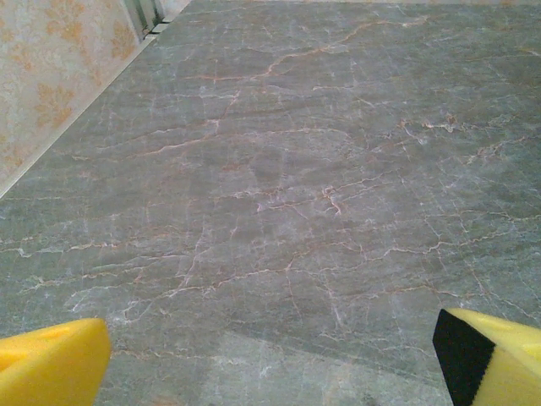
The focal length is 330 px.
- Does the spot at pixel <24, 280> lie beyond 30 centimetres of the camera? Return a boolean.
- False
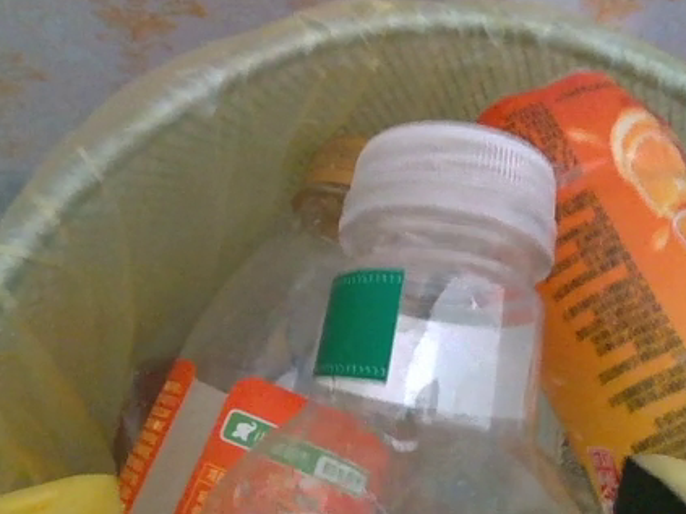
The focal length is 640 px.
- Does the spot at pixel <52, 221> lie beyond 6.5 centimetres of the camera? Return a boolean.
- True
